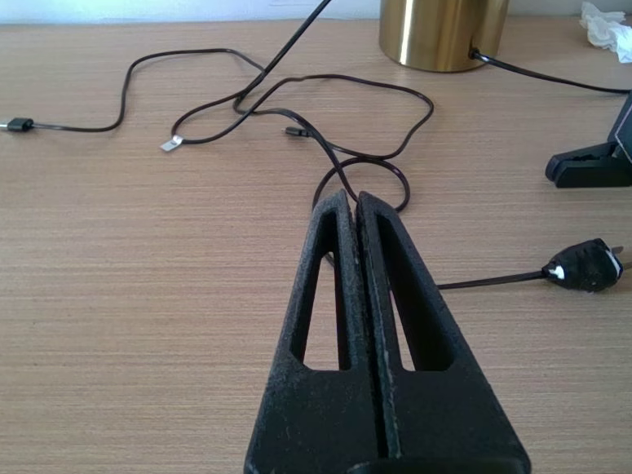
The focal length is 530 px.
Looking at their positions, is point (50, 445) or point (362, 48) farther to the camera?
point (362, 48)

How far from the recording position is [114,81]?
49.1 cm

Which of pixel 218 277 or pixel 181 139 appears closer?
pixel 218 277

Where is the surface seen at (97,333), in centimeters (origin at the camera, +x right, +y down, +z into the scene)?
(-13.0, 5.7, 31.2)

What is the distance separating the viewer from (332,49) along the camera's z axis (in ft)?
1.726

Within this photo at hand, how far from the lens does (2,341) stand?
0.309 metres

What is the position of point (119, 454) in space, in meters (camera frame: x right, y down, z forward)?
(-0.099, 0.110, 0.264)

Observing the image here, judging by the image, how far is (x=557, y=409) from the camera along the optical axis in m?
0.281

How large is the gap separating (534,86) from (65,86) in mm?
437

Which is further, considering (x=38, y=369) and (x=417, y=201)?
(x=417, y=201)

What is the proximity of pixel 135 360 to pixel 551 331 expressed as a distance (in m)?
0.244

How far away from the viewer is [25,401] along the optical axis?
28.3 centimetres

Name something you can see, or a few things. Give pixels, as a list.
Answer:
- loose black cables (307, 107)

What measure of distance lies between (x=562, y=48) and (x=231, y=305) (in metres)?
0.423

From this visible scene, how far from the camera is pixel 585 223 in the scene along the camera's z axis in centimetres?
37.0

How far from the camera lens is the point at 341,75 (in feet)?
1.612

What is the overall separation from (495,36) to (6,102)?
1.485 feet

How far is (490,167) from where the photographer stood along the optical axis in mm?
407
